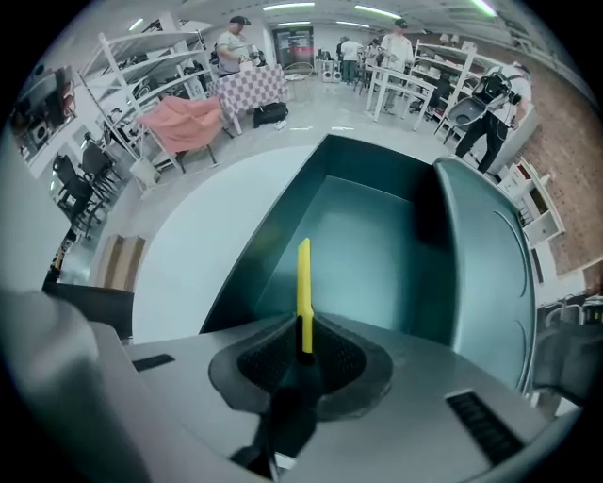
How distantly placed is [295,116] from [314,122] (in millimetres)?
438

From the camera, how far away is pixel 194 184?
55.09 inches

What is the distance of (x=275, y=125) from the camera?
1.750 m

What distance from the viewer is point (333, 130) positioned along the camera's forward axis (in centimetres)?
169.1

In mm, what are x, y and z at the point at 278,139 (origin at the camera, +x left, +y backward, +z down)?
(336, -1642, -1411)

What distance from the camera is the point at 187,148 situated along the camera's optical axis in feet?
4.058

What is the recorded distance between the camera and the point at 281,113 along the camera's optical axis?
1.783 m

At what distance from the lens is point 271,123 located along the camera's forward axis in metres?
1.888

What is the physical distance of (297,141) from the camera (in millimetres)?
1596

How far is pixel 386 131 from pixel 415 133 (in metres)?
0.699

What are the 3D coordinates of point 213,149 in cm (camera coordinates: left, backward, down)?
(135.3, -169.3, -142.2)

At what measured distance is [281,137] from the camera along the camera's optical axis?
166.2cm
